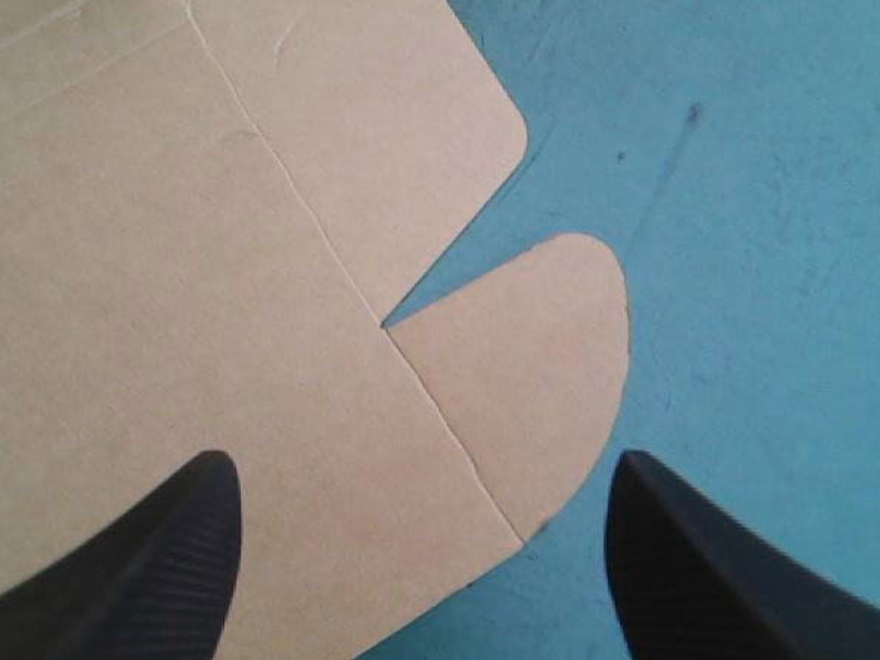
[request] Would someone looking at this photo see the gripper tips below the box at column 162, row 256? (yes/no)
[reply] Yes.
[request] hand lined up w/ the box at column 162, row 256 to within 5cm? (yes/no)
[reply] No.
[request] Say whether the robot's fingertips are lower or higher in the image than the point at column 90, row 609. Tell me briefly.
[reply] The robot's fingertips are higher in the image.
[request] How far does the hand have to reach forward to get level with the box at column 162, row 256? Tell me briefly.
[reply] The axial distance from the jaws to the box at column 162, row 256 is 18.4cm.
